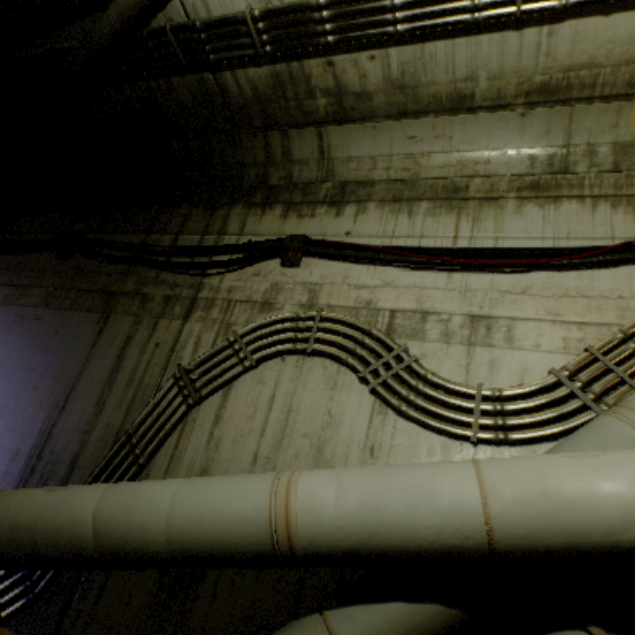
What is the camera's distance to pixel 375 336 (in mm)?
4422

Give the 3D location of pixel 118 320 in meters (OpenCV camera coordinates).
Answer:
(-2.14, 0.04, 5.32)

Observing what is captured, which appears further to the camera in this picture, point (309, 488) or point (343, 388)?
point (343, 388)

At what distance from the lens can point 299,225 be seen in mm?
5432

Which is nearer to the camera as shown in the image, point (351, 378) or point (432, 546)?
point (432, 546)

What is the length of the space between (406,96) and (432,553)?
412 cm

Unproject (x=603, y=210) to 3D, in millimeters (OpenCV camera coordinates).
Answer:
(2375, -893, 4665)

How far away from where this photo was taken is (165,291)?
5.39 metres

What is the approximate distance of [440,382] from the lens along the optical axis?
13.3 ft

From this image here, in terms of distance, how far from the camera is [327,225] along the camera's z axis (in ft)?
17.5

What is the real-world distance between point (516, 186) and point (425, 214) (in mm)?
830

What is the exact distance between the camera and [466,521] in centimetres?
247

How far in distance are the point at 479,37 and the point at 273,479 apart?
3921 mm

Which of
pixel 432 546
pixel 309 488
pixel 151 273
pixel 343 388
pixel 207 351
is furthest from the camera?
pixel 151 273

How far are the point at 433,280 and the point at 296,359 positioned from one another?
4.56ft

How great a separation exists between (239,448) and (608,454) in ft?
8.63

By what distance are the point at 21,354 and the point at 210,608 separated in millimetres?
3508

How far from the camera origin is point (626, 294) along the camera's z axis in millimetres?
4211

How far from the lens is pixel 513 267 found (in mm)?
4517

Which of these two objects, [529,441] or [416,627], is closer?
[416,627]

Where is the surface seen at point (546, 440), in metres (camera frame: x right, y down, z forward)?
(1.54, 0.84, 3.72)

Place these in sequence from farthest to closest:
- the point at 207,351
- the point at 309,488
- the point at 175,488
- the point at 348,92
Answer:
the point at 348,92 > the point at 207,351 > the point at 175,488 > the point at 309,488

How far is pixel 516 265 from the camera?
4504 millimetres
